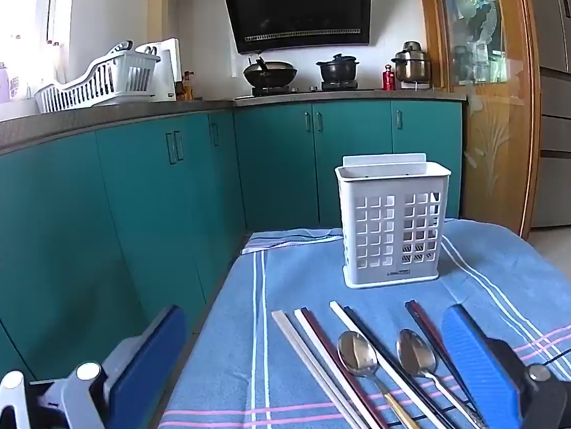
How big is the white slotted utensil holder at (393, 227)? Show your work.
True size ≈ 18.5 cm
Opposite edges: (392, 154), (401, 284)
Size in pixels = √((401 − 392)² + (284 − 154)²) = 130 px
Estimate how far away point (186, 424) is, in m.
0.221
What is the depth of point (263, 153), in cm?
165.4
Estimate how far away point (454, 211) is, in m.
1.759
